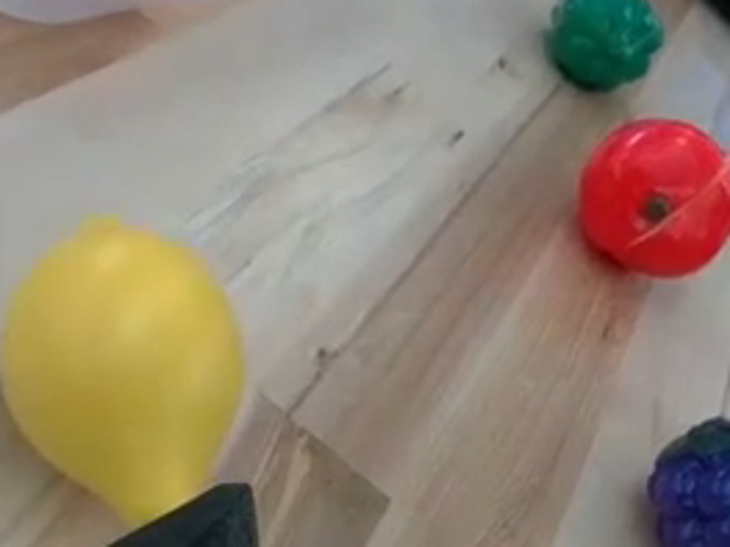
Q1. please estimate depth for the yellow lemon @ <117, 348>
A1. ~15.1 cm.

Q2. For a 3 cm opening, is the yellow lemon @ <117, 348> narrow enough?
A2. Nope.

